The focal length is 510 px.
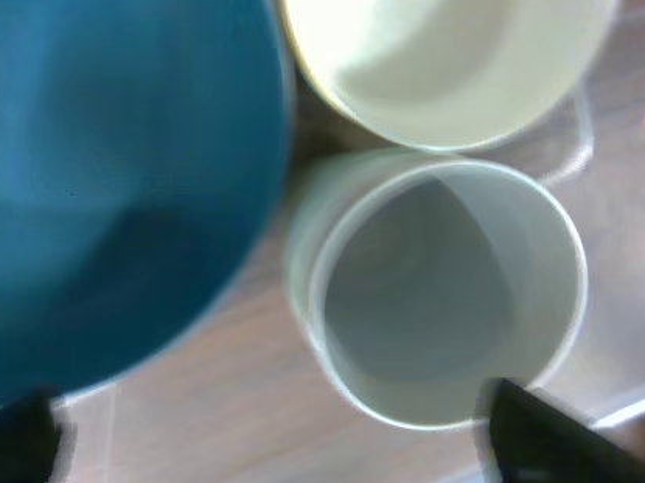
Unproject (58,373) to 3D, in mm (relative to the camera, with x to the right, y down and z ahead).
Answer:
(-97, 48, 177)

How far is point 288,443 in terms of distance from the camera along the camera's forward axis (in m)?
0.297

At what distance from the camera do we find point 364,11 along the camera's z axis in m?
0.208

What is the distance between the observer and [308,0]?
0.190 meters

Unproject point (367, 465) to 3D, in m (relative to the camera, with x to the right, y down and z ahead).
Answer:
(0.027, 0.136, 0.312)

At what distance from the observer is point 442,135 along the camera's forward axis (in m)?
0.193

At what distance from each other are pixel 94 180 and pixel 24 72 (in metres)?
0.050

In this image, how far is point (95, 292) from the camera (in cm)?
20.3

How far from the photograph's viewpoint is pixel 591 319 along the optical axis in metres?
0.314

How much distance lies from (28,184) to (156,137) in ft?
0.184

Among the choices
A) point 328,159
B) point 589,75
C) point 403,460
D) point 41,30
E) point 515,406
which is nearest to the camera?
point 515,406

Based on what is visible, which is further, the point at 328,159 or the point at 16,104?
the point at 328,159

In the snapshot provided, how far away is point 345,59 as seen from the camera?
0.675 feet

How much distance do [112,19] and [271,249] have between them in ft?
0.419

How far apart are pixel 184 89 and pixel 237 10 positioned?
0.137 ft

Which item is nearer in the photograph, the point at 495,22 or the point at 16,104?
the point at 16,104

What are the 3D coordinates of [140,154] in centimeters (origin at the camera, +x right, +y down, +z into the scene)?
(-7.7, -3.7, 20.6)

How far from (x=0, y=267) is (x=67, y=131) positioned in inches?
2.49

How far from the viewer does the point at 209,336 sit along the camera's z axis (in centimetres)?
26.6

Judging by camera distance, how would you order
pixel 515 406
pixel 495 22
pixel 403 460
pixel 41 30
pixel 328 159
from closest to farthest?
pixel 515 406 < pixel 41 30 < pixel 495 22 < pixel 328 159 < pixel 403 460

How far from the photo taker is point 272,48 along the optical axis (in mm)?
172

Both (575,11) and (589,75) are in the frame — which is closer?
(575,11)

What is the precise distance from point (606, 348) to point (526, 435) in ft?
0.905
